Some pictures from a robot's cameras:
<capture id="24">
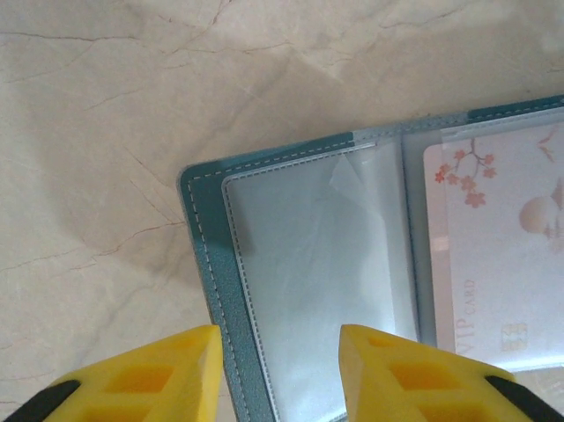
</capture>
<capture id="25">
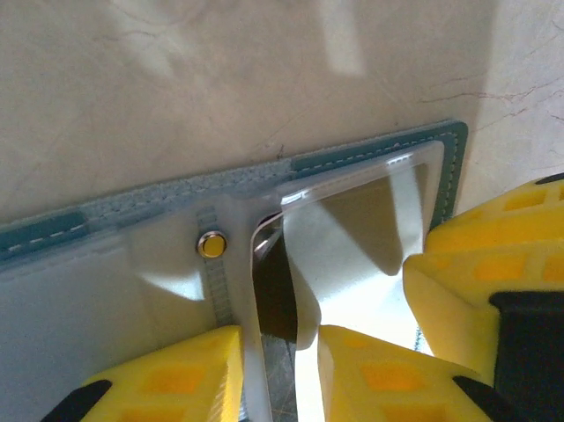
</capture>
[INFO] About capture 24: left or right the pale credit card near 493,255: Right
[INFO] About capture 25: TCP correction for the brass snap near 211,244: Left by 1.5 cm / up by 3.4 cm
